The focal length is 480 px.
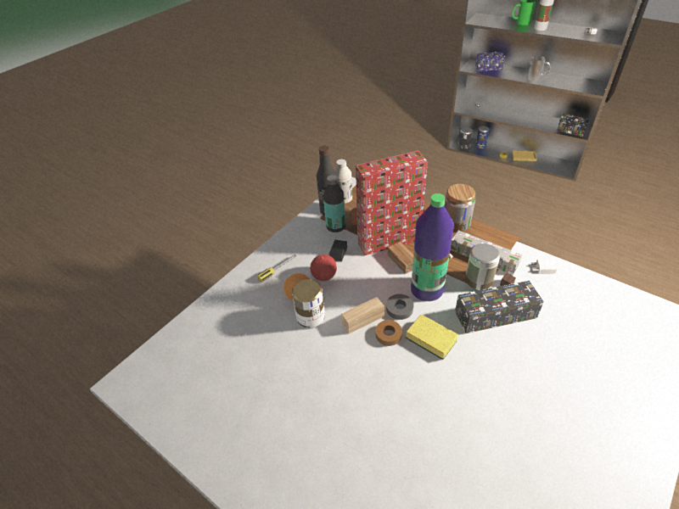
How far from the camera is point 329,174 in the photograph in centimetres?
142.5

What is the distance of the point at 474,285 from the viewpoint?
126.8cm

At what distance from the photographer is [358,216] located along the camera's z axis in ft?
4.392

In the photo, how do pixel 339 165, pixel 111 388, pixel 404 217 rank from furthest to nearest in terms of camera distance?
pixel 339 165
pixel 404 217
pixel 111 388

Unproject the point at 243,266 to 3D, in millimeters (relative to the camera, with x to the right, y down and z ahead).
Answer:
(-280, 36, 1384)

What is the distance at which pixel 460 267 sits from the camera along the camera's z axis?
1339mm

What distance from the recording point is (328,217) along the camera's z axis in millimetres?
1434

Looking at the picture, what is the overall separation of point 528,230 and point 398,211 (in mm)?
1424

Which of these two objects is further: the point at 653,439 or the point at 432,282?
the point at 432,282

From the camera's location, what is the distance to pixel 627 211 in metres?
2.544

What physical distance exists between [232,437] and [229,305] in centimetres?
37.0

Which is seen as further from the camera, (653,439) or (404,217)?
(404,217)

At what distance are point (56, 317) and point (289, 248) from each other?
4.730 feet

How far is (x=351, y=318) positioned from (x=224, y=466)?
17.02 inches

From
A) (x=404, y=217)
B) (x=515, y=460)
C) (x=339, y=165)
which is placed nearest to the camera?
(x=515, y=460)

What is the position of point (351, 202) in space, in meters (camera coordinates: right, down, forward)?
(0.041, -0.172, 1.570)

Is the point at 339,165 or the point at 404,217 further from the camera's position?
the point at 339,165

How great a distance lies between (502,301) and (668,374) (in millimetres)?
389

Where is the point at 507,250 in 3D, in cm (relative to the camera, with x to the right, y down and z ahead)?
(46.7, -1.1, 132.1)

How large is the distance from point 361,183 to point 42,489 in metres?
1.551

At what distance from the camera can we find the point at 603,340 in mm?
1146

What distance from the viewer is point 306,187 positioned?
2.841 meters

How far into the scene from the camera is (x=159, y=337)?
4.000 ft
